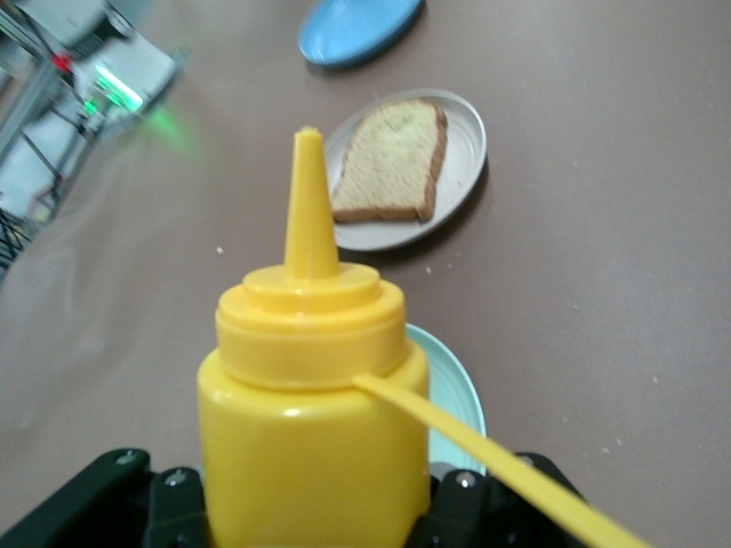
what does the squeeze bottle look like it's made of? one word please plastic
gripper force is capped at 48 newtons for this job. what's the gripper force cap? 48 newtons
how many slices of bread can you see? there's one slice of bread.
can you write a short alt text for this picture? a robot gripper holds a yellow squeeze bottle over a brown-covered table with bread on a plate.
Estimate depth: the bottle located at 308,388. (in millimeters) No need to be exact. Somewhere near 83 millimetres.
Please tell me the depth of the spot at 31,436 as seen from the camera. (in millimeters) No need to be exact. It's about 545 millimetres away.
In this image, which is closer: the spot at 493,105 or the spot at 571,274? The spot at 571,274, it seems.
